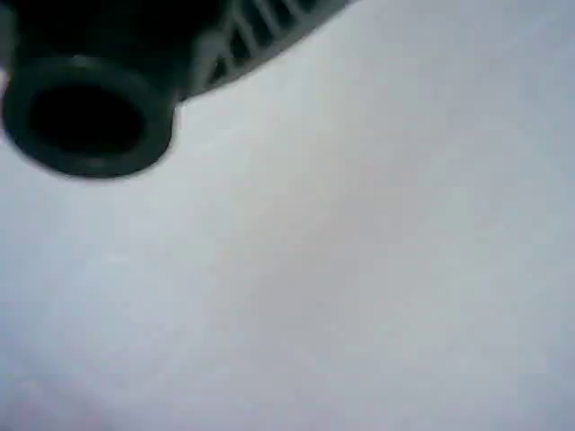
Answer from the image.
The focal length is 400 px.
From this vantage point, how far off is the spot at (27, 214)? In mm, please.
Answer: 328 millimetres
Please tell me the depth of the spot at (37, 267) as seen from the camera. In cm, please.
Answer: 31.6 centimetres
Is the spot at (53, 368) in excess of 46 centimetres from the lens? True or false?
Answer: False
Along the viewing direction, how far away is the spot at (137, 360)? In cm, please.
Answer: 30.4 centimetres
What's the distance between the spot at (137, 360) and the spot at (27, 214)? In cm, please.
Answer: 15.0 centimetres
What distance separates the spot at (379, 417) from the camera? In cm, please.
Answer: 31.2 centimetres
